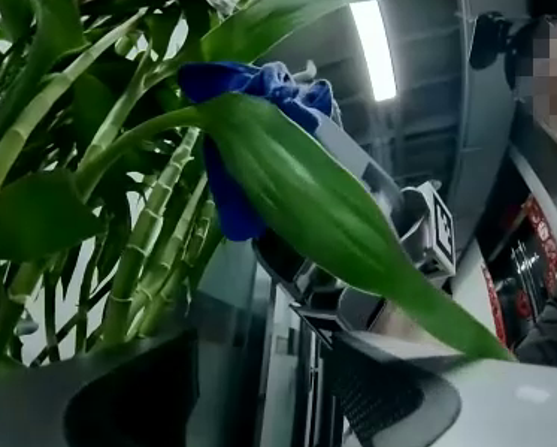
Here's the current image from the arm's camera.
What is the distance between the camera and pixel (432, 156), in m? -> Approximately 2.332 m
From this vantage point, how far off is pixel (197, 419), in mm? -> Approximately 700 mm
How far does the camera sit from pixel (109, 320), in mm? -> Approximately 127 mm
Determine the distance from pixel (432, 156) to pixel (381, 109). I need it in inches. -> Approximately 36.1 in
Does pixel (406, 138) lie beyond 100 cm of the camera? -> Yes
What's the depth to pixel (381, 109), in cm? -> Approximately 200.0 cm
